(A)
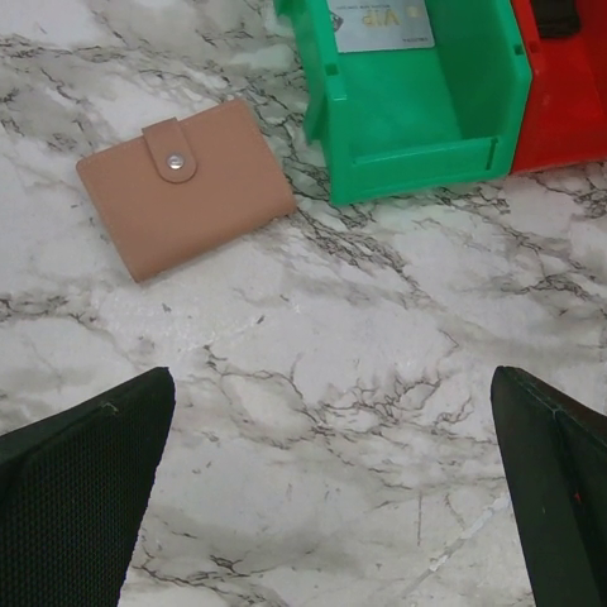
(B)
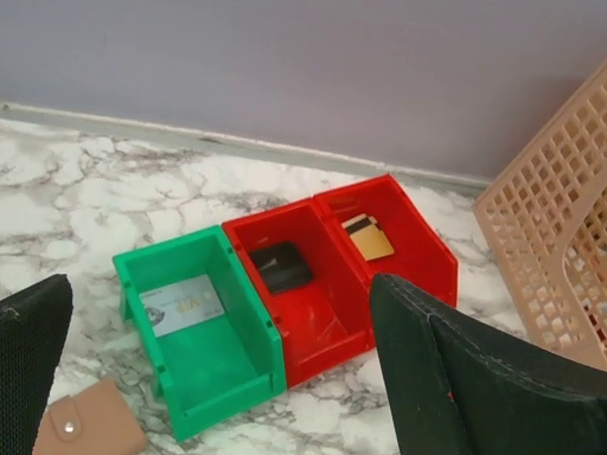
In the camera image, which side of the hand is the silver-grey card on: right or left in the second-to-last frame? right
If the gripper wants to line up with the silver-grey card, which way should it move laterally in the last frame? left
